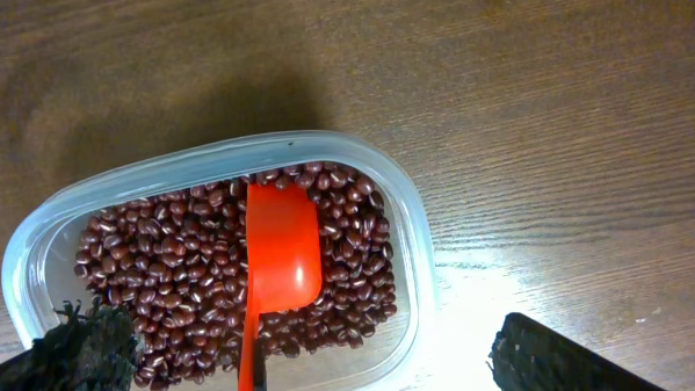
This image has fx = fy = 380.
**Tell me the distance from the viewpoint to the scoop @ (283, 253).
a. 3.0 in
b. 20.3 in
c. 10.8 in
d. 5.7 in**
d

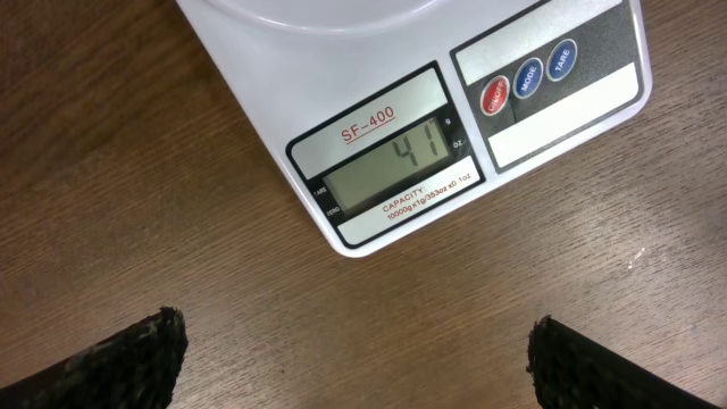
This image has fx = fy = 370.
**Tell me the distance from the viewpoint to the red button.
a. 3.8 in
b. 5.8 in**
b

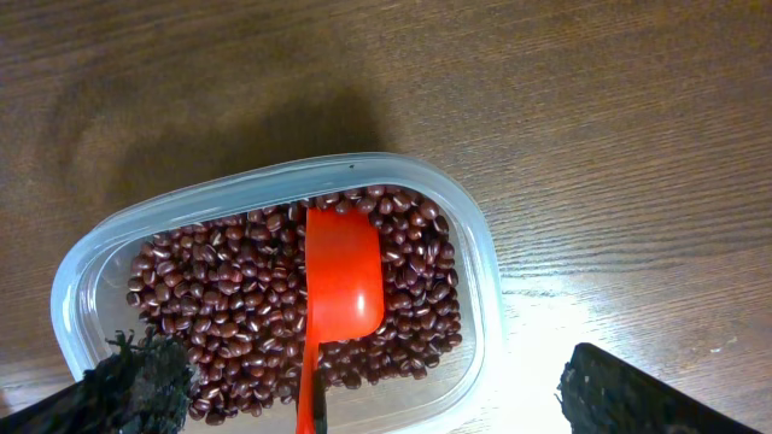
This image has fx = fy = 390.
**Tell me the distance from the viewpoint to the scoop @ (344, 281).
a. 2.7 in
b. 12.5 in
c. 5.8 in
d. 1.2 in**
c

